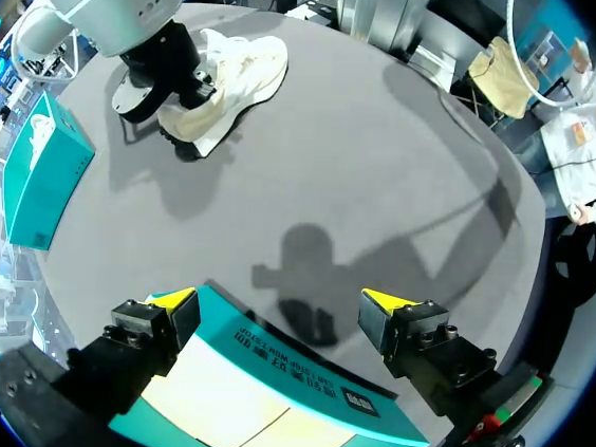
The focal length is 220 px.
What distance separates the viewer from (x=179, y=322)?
7.7 centimetres

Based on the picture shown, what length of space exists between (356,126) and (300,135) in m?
0.100

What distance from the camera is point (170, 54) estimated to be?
152 mm

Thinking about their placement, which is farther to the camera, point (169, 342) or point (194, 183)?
point (194, 183)

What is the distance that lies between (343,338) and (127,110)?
398 mm

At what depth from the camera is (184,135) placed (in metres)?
0.278

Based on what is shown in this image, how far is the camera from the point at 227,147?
337 millimetres

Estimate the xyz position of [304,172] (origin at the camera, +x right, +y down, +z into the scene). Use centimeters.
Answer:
(1.1, -7.6, 33.1)

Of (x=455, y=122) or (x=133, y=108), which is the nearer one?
(x=133, y=108)

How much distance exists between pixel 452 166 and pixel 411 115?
0.126 meters

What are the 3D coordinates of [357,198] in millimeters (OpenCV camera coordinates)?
(89, -37, 326)

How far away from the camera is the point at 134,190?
0.322 meters

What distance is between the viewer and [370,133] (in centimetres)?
34.6

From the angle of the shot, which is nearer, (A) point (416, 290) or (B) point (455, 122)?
(A) point (416, 290)

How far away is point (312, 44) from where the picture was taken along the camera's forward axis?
1.275 ft

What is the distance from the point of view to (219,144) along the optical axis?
339 millimetres

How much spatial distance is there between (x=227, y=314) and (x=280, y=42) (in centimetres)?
46.3

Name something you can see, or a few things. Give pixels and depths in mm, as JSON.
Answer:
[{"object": "shoe", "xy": [239, 71], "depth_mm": 271}, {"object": "box wall", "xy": [277, 366], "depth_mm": 200}]
